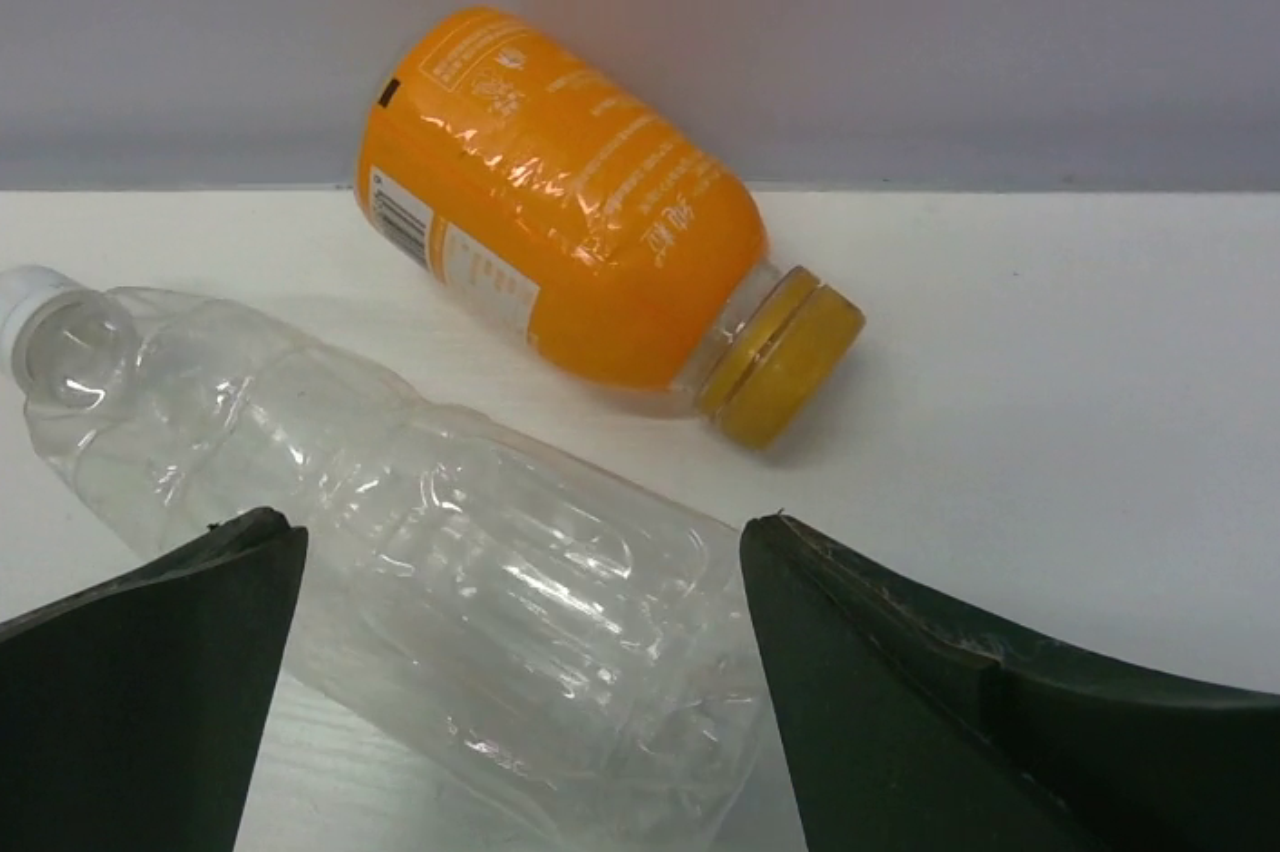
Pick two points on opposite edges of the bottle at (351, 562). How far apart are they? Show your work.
Real span ≈ 7.6 cm
Opposite edges: (299, 676), (425, 403)
Span in the image = √((425 − 299)² + (676 − 403)²) = 301 px
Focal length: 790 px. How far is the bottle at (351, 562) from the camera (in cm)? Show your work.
Distance from the camera = focal length × real span / span in the image = 790 × 7.6 / 301 = 19.9 cm
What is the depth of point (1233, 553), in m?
0.167
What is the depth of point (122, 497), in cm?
21.7
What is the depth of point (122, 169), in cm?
26.9
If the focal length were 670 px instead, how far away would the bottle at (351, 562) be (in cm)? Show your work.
Distance from the camera = focal length × real span / span in the image = 670 × 7.6 / 301 = 16.9 cm
